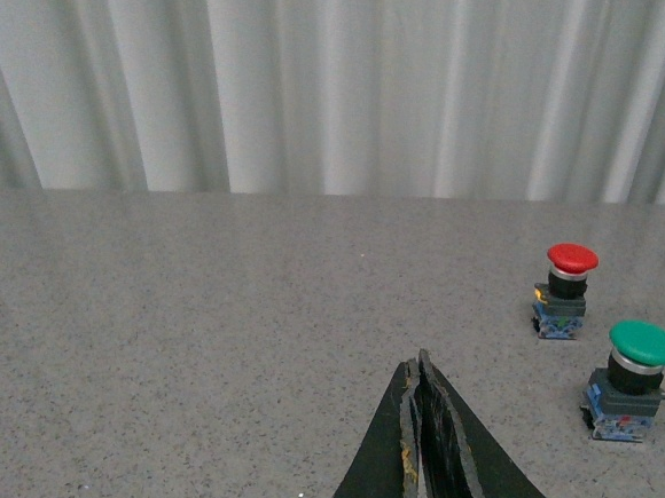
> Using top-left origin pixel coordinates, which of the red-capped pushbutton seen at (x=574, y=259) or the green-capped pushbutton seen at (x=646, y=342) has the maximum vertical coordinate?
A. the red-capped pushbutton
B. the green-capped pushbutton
B
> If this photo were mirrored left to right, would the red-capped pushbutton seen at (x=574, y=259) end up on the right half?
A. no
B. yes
A
